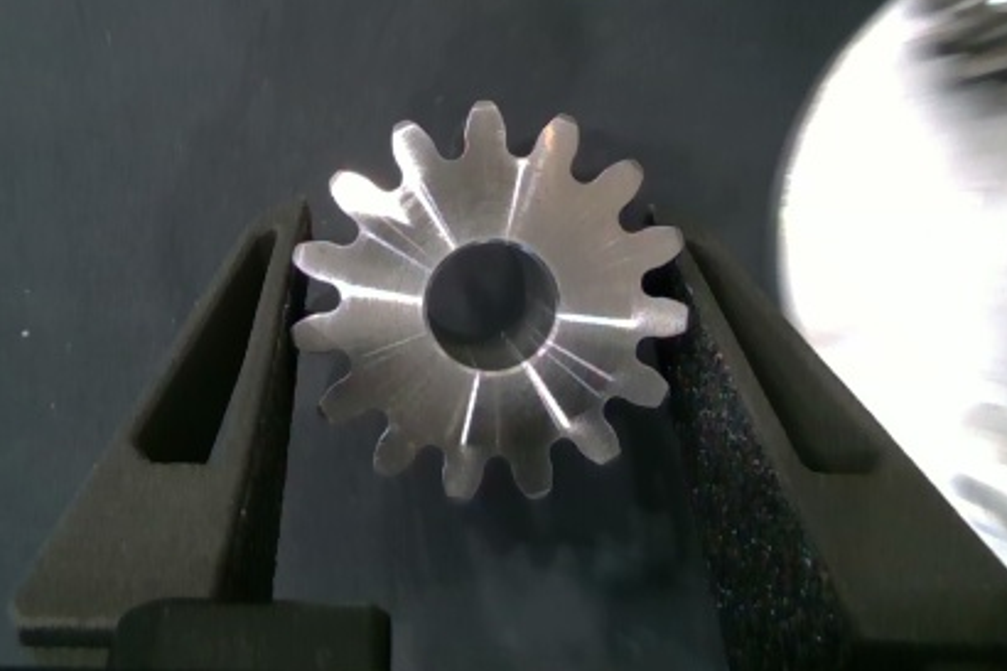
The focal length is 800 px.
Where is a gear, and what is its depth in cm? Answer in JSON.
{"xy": [497, 387], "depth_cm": 9.9}
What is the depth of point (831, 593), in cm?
6.8
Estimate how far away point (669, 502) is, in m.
0.17
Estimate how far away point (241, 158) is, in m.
0.18
